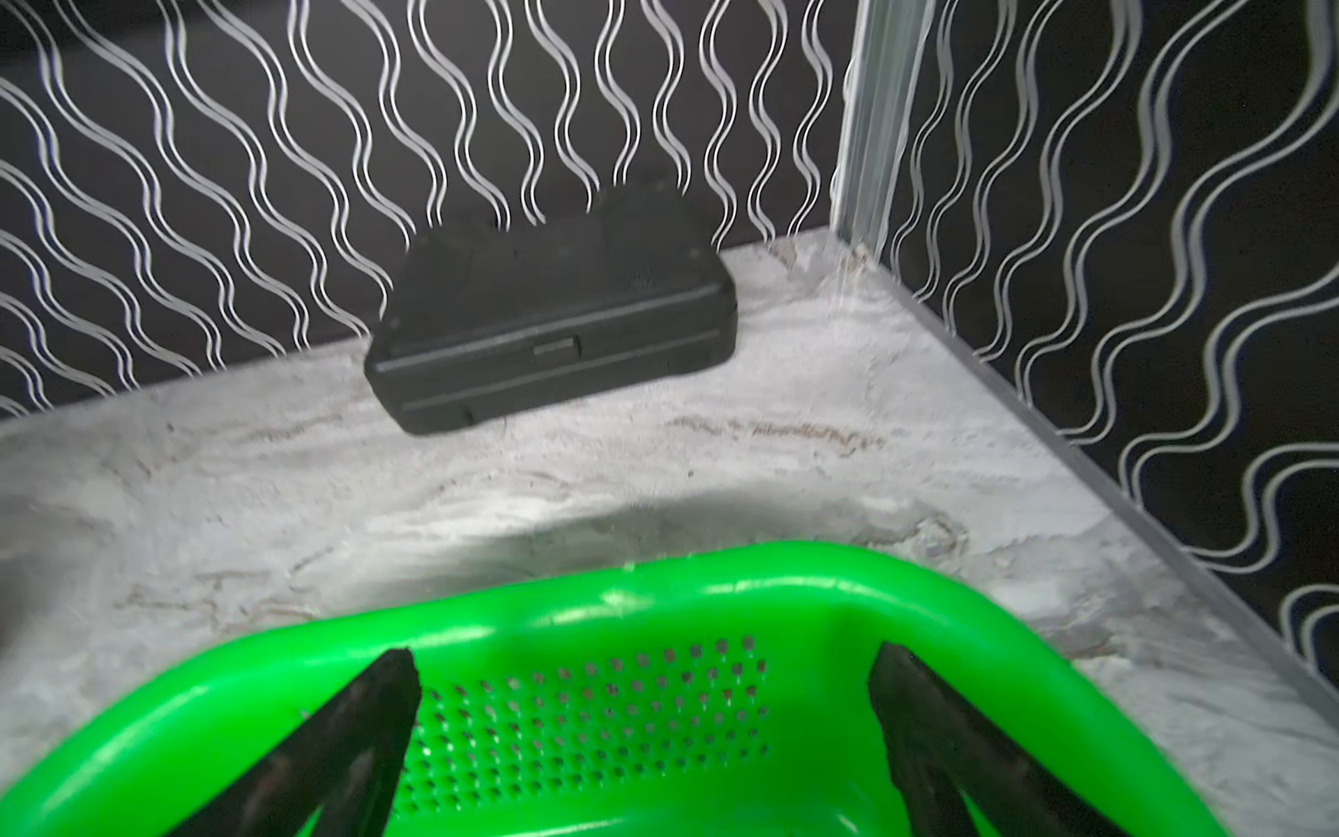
camera to the green perforated tray distance pls 0.121m
What's your best estimate of how long the black case is? 0.228m
Determine the distance from the green perforated tray at (x=652, y=586) to the black case at (x=551, y=319). 0.195m
Range to the black case? 0.282m
